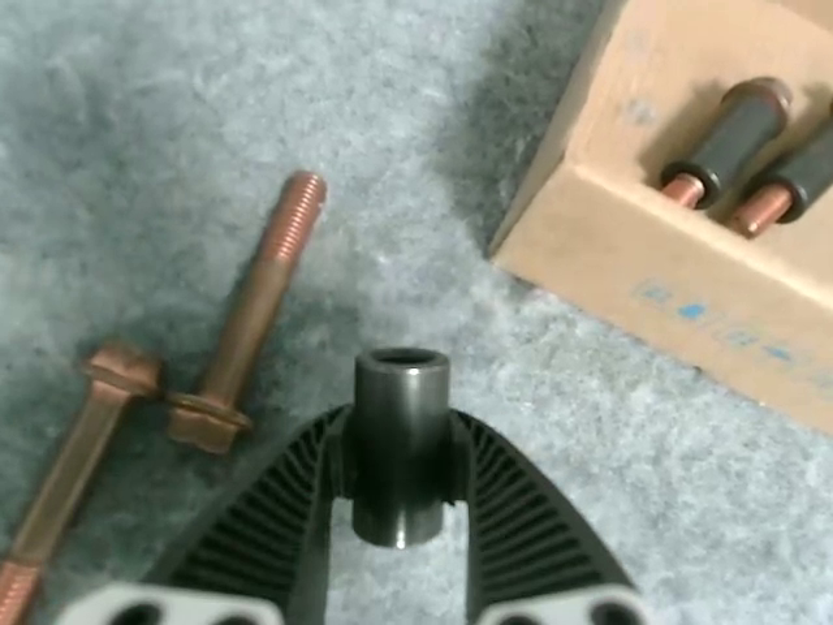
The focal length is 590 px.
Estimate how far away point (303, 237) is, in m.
0.148
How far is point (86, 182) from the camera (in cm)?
14.6
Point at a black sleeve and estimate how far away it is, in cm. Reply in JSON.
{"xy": [401, 417], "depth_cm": 10.9}
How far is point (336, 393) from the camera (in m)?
0.141
